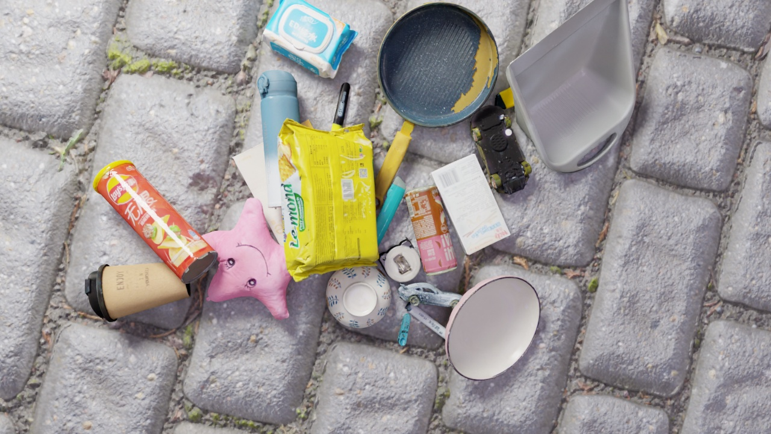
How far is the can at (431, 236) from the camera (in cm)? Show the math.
Opposite edges: (419, 188), (442, 273)
Physical size across the view: about 14.9 cm
Size in pixels = sqrt((442 - 419)^2 + (273 - 188)^2) = 88 px
Focal length: about 550 px
Distance from the camera = focal length * physical size / size in pixels = 550 * 14.9 / 88 = 93.1 cm
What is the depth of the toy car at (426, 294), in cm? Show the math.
Opposite edges: (398, 292), (462, 295)
Physical size across the view: about 10.9 cm
Size in pixels = sqrt((462 - 398)^2 + (295 - 292)^2) = 64 px
Distance from the camera = focal length * physical size / size in pixels = 550 * 10.9 / 64 = 93.7 cm
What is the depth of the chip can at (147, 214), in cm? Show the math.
Opposite edges: (103, 166), (205, 273)
Physical size across the view: about 23.1 cm
Size in pixels = sqrt((205 - 103)^2 + (273 - 166)^2) = 148 px
Distance from the camera = focal length * physical size / size in pixels = 550 * 23.1 / 148 = 85.8 cm
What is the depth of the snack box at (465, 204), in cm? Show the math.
Opposite edges: (452, 161), (489, 245)
Physical size across the view: about 15.8 cm
Size in pixels = sqrt((489 - 452)^2 + (245 - 161)^2) = 92 px
Distance from the camera = focal length * physical size / size in pixels = 550 * 15.8 / 92 = 94.5 cm
